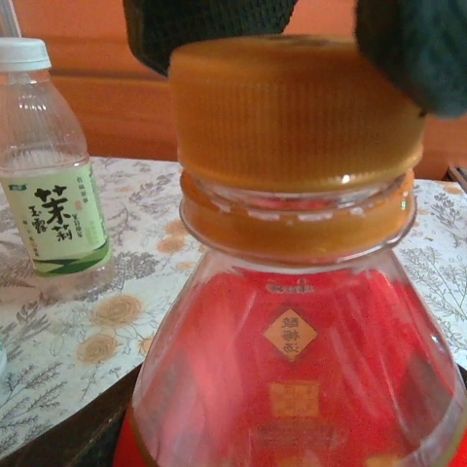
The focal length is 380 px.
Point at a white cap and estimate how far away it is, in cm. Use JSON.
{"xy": [1, 53], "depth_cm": 23.6}
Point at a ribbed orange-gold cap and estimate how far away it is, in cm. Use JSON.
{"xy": [282, 114], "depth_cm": 4.9}
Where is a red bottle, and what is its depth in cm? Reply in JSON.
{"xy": [300, 352], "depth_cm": 6.1}
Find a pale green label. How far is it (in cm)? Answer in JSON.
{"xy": [54, 206], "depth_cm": 28.0}
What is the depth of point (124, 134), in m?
0.66
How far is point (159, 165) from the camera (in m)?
0.60
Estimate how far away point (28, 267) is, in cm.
36.5
